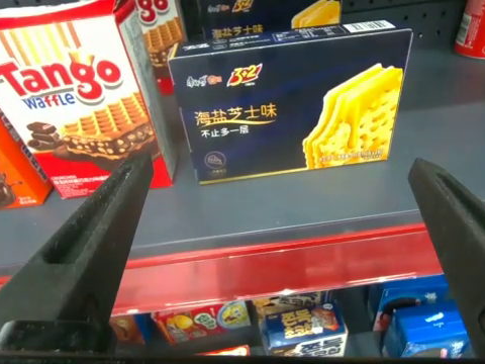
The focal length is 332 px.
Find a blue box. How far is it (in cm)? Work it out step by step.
Position in the image: (289, 105)
Endpoints: (181, 116), (402, 86)
Apparent size = sqrt((402 - 181)**2 + (116 - 86)**2) = 223 px
True size ~ 14.9 cm
Depth = focal length * true size / apparent size = 332 * 14.9 / 223 = 22.2 cm
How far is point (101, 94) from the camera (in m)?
0.20
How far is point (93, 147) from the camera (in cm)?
21.7
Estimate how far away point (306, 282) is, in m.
0.22
